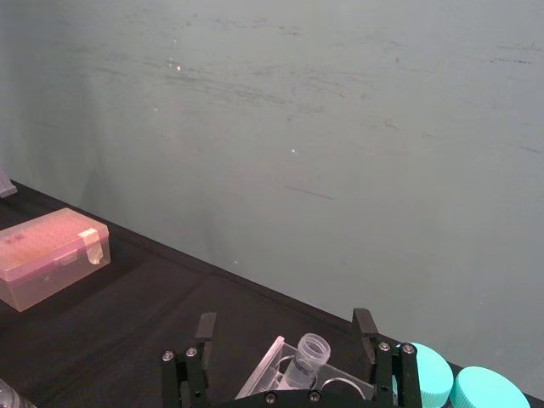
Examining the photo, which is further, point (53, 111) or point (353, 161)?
point (53, 111)

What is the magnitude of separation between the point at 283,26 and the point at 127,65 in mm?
428

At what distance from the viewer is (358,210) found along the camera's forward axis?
70.2 cm

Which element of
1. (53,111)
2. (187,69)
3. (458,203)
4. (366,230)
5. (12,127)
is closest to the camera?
(458,203)

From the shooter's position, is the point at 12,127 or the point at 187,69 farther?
the point at 12,127

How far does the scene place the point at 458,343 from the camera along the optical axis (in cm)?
71.5

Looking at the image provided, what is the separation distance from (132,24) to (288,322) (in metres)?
0.766

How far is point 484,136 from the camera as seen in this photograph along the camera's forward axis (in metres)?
0.542

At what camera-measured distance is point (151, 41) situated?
770 millimetres

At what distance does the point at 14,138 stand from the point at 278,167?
104.7 centimetres

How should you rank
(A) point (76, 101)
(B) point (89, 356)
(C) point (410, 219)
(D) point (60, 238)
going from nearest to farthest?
(B) point (89, 356), (D) point (60, 238), (C) point (410, 219), (A) point (76, 101)

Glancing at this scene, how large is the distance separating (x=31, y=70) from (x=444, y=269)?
1233 millimetres

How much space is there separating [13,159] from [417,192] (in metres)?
1.405

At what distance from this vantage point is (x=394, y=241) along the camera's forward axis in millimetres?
690

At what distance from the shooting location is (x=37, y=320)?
1.112ft

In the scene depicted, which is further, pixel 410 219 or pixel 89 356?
pixel 410 219

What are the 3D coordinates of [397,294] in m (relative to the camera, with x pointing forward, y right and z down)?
(0.737, 0.280, 0.199)

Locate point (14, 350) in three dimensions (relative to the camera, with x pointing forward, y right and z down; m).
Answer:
(0.307, -0.237, 0.135)

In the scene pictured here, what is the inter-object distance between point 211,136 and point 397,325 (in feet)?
2.036

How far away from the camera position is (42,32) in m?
0.912

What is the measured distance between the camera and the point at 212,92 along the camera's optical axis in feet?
2.463

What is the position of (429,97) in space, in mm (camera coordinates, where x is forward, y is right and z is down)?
(559, 268, -181)

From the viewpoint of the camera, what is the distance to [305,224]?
2.545ft
